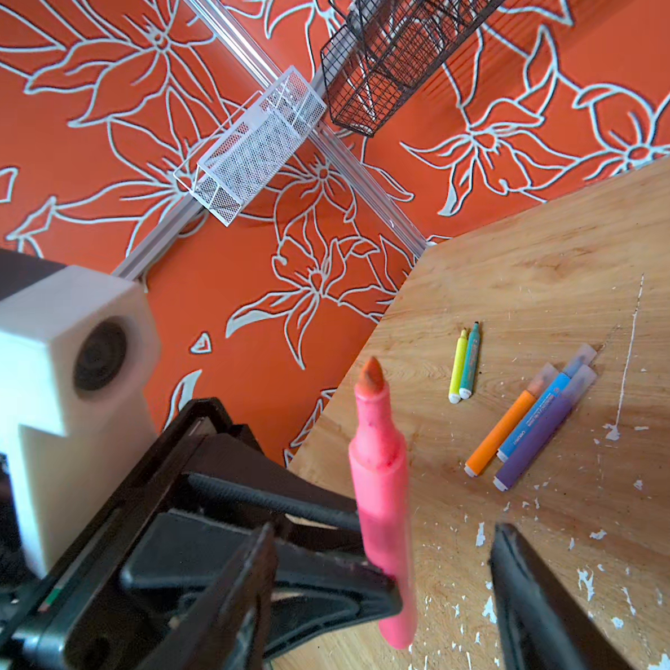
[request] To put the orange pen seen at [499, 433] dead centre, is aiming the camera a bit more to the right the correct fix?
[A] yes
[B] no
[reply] [A] yes
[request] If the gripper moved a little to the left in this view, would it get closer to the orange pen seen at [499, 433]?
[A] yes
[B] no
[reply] [B] no
